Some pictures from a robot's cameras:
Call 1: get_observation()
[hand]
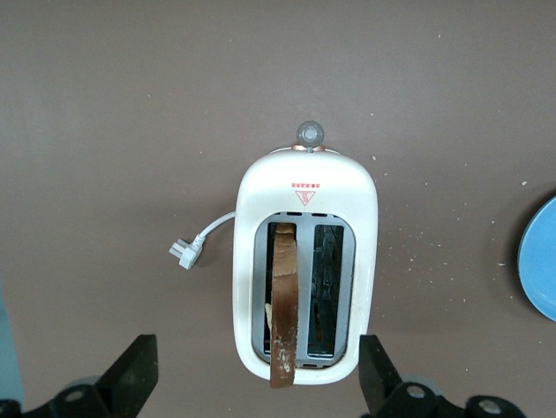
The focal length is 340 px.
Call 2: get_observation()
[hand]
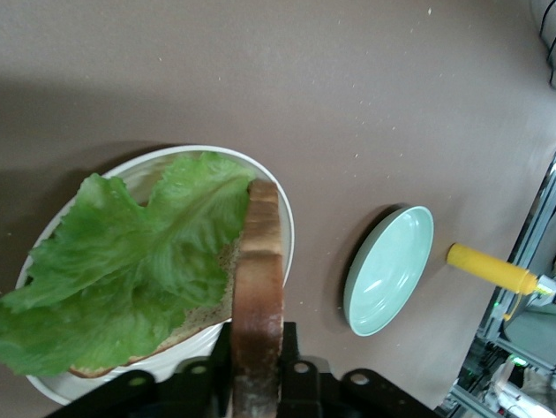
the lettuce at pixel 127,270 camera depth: 197 mm
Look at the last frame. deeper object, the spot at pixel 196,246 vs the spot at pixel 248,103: The spot at pixel 248,103
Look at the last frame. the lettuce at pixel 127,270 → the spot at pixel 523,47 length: 730 mm
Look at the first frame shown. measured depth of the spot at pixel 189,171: 456 mm
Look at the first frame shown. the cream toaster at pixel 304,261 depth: 304 mm
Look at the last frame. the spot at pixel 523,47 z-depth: 597 mm
